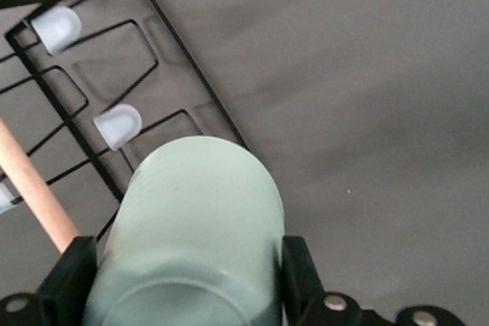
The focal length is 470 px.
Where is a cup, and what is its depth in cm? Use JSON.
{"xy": [188, 272], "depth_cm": 12.2}
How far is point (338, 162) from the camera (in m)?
0.41
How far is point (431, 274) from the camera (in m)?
0.42
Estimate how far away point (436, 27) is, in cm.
36.6
